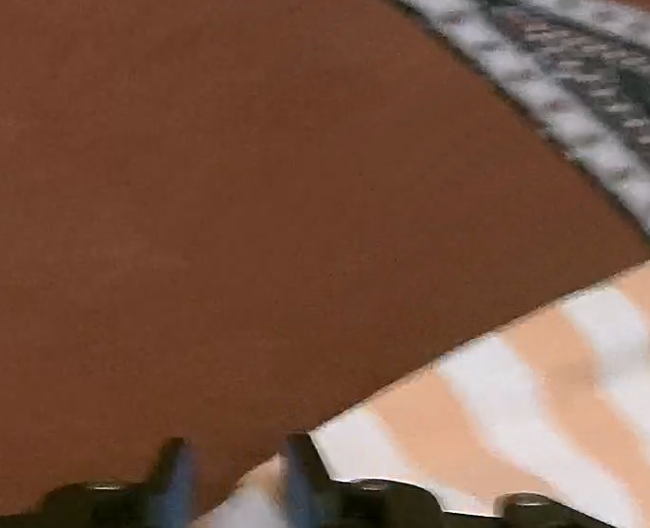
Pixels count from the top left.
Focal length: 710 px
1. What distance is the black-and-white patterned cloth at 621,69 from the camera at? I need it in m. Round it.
0.34 m
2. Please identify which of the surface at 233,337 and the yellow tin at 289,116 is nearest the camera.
not in view
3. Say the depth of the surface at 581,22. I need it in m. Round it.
0.35 m
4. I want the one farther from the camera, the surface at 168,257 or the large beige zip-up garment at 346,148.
no large beige zip-up garment in view
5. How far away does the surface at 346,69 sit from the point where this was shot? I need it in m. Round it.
0.29 m
